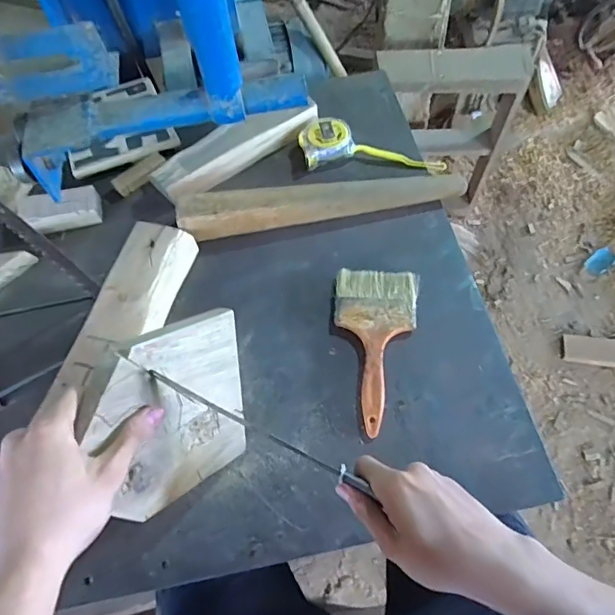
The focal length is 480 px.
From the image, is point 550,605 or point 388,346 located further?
point 388,346

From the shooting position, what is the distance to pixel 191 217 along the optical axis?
1.865 ft

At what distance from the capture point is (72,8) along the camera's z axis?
2.554 feet

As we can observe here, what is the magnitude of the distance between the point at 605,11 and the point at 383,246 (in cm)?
167.8

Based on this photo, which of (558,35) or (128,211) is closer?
(128,211)

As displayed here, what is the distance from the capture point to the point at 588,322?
1397 mm

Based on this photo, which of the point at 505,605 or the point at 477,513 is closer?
the point at 505,605

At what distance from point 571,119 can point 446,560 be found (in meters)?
1.82

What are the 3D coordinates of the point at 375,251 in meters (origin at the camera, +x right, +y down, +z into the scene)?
(0.084, -0.069, 0.587)

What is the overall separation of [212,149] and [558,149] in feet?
4.90

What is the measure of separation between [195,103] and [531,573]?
0.42 metres

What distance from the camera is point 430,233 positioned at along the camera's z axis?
59.8cm

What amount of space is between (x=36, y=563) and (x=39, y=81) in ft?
1.12

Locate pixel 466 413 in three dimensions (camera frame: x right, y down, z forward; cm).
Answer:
(16.4, 11.0, 49.1)

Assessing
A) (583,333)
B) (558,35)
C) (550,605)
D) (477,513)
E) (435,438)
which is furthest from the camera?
(558,35)

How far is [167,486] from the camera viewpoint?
1.315 ft

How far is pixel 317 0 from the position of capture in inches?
80.95

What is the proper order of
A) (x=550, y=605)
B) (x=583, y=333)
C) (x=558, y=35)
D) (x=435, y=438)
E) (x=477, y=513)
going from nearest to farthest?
1. (x=550, y=605)
2. (x=477, y=513)
3. (x=435, y=438)
4. (x=583, y=333)
5. (x=558, y=35)

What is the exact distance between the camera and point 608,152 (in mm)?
1631

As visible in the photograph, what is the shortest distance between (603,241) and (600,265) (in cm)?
10.1

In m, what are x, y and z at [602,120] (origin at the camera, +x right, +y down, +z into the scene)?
(1.030, -0.652, 1.663)

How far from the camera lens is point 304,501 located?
458 mm

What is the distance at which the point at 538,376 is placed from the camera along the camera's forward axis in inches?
50.95
